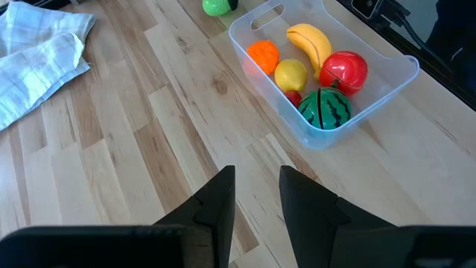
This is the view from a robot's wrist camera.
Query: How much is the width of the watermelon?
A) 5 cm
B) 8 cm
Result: A)
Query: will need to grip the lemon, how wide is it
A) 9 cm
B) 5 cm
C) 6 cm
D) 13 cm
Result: B)
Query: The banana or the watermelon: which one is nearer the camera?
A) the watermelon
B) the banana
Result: A)
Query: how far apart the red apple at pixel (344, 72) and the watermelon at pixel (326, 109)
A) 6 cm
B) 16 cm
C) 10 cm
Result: A)
